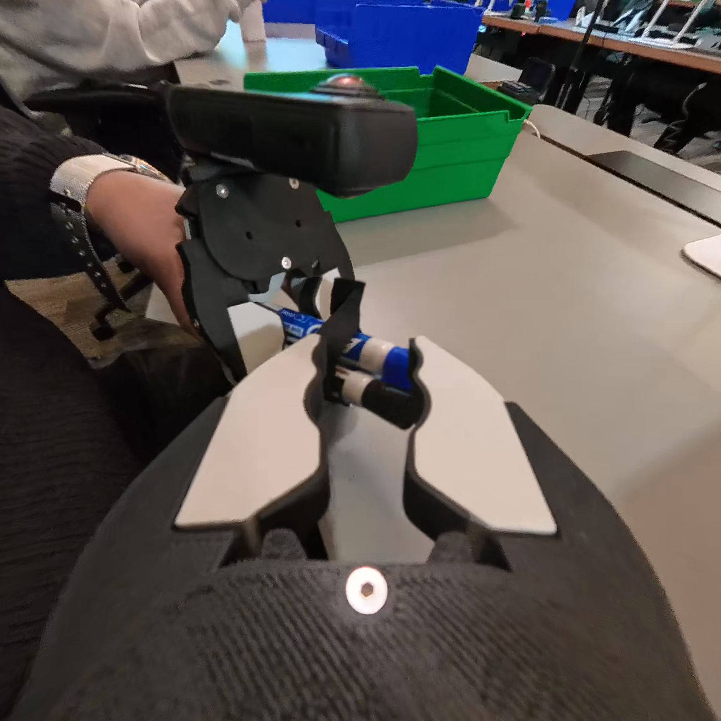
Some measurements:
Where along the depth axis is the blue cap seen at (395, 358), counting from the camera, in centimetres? 15.3
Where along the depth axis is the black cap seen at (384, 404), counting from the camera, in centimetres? 14.7
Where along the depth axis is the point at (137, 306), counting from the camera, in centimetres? 127.7
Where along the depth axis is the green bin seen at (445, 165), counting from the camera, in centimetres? 38.5
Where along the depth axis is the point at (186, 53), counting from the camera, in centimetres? 70.3
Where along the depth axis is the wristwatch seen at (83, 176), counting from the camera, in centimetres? 19.8
